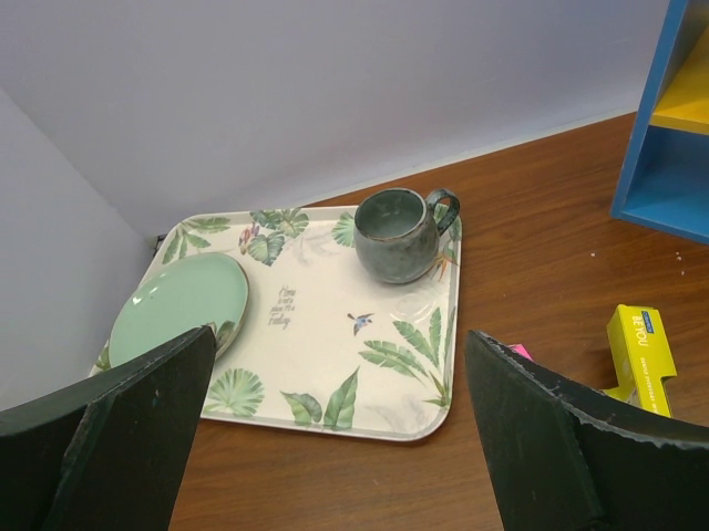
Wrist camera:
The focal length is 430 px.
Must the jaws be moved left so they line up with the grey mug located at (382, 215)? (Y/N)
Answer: N
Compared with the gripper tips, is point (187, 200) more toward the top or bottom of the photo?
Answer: Point (187, 200) is nearer the top of the photo than the gripper tips.
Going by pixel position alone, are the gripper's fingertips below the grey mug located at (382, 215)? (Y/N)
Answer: Y.
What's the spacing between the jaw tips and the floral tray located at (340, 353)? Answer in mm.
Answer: Approximately 339 millimeters.
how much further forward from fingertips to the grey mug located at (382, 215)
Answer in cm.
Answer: I'd say 29.7 centimeters.
